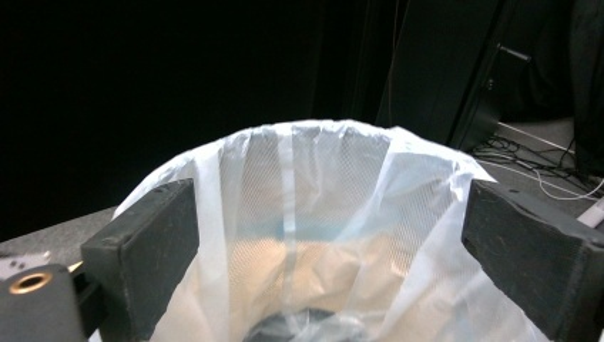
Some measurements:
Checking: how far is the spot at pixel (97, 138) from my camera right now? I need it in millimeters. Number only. 919
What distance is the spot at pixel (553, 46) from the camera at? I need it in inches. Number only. 65.2
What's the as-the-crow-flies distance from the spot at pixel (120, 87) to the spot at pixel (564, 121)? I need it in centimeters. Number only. 228.0
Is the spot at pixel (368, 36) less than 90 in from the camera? yes
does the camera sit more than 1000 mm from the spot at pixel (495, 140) yes
